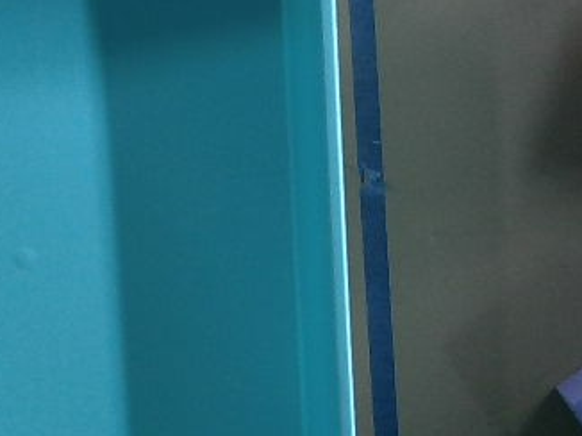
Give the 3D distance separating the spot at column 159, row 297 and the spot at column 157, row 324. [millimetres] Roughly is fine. around 11 millimeters
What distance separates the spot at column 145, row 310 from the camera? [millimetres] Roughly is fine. around 337 millimeters
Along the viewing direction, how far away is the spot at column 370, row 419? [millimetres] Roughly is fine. around 348 millimeters
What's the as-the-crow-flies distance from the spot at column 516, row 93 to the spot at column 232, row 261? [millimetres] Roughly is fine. around 131 millimeters
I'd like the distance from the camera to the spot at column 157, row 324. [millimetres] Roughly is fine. around 338 millimeters
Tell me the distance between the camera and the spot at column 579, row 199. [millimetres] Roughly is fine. around 338 millimeters
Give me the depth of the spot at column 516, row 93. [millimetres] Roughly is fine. around 331 millimeters
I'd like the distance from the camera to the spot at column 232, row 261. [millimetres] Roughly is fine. around 335 millimeters
